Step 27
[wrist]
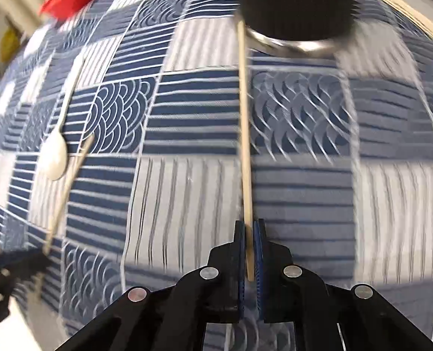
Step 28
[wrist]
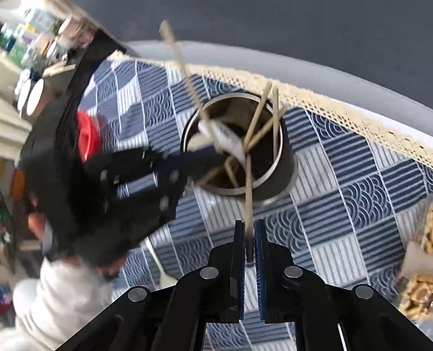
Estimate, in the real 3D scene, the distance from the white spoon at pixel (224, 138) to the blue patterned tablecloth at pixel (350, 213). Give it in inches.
8.8
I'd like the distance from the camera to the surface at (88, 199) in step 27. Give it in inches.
6.5
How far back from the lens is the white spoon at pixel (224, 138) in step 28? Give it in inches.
9.0
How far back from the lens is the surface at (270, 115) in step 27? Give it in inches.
5.8
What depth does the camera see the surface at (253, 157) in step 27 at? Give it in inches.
5.6
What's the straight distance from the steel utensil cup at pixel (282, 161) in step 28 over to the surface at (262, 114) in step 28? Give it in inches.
1.9
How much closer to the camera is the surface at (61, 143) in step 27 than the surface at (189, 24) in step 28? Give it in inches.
7.8
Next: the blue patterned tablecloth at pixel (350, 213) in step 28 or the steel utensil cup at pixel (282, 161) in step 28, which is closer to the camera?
steel utensil cup
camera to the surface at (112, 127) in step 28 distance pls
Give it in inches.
19.3
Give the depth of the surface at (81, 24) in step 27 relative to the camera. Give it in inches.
10.5
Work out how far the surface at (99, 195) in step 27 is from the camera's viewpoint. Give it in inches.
6.5
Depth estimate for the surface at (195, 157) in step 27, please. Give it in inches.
5.9
